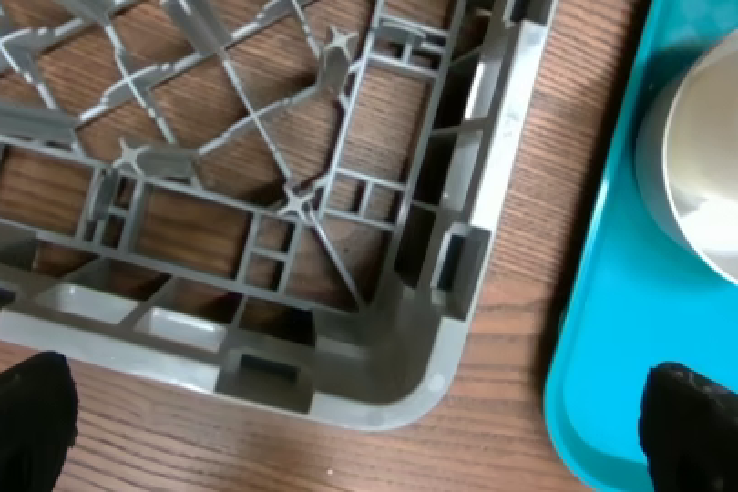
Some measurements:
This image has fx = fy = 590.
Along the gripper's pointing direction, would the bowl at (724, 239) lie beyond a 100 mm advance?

Yes.

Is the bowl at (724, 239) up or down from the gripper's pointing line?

Down.

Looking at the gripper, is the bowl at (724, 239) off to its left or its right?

Right.

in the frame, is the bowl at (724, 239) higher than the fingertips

Yes.

